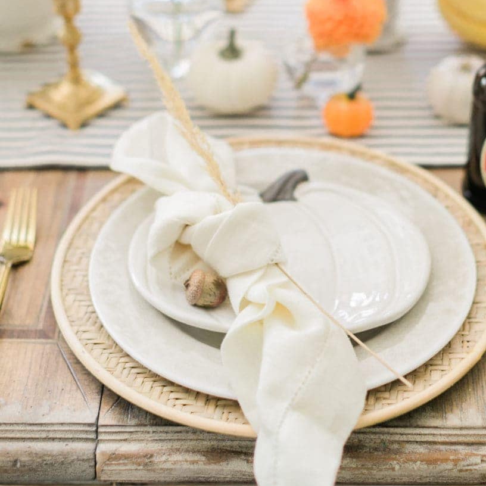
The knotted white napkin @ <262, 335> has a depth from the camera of 90.2cm.
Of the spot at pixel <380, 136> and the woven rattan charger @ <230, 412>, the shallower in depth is the woven rattan charger @ <230, 412>.
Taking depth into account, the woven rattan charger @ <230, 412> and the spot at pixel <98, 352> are 11.3cm apart.
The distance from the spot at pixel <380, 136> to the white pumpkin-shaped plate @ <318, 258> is 25.8cm.
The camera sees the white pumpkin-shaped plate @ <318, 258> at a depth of 100.6cm.
